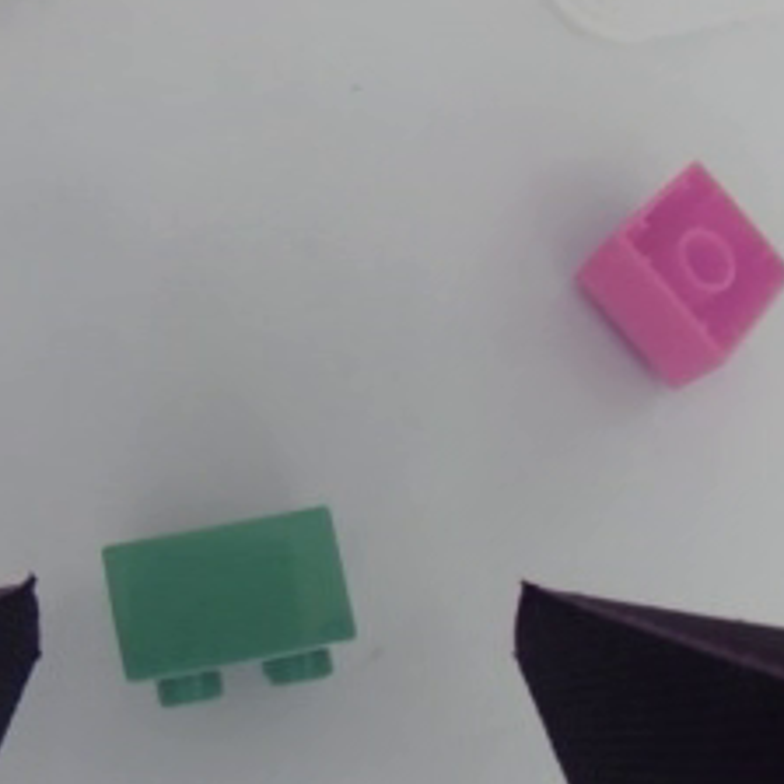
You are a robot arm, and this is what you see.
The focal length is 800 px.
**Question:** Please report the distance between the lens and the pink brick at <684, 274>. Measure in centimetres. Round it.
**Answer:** 14 cm

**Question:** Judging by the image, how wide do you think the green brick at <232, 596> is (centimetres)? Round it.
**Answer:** 2 cm

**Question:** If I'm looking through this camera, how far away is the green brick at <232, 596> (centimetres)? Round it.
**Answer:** 10 cm

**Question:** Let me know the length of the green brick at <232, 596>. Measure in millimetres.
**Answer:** 31 mm

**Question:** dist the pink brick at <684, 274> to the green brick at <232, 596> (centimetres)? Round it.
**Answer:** 10 cm

